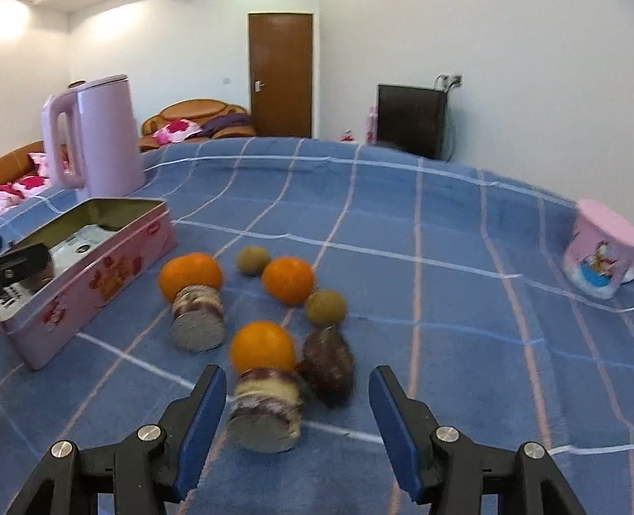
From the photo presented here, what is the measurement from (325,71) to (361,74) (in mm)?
1253

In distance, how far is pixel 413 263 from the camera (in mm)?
280

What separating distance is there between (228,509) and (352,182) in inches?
14.98

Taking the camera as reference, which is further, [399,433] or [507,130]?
[507,130]

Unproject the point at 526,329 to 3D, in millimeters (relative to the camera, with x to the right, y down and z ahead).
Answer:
(162, 50, 197)

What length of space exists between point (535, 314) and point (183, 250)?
1.071 ft

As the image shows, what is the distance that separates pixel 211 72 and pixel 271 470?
443.7 cm

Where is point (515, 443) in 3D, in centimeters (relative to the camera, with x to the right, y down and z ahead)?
(11.2, 9.6, 12.3)

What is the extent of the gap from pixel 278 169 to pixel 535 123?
3.772 ft

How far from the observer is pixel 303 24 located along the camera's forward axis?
3.455m

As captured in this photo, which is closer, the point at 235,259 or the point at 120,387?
the point at 120,387

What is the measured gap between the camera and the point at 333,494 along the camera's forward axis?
10.9cm

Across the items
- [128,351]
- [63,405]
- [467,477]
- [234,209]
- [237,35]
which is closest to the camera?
[467,477]

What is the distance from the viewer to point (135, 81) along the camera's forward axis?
3.198m

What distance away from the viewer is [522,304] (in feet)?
0.738

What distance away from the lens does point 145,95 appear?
3330 millimetres

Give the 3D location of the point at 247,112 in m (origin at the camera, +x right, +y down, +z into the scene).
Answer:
(-0.837, -1.847, 3.579)

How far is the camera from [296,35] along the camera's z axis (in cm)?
352.4

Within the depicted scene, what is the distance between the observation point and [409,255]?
0.951ft

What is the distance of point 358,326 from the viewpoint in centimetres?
20.6

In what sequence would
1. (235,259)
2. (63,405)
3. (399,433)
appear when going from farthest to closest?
1. (235,259)
2. (63,405)
3. (399,433)

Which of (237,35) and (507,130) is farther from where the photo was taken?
(237,35)

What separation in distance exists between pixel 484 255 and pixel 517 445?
0.216 meters
